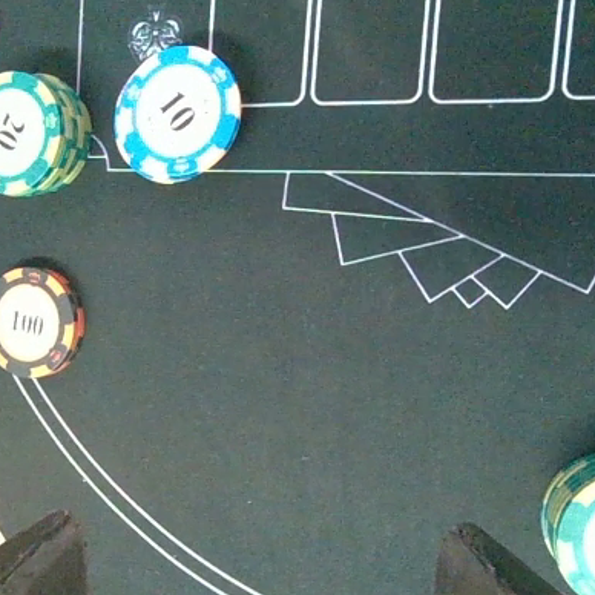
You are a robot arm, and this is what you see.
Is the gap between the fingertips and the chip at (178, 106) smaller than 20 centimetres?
yes
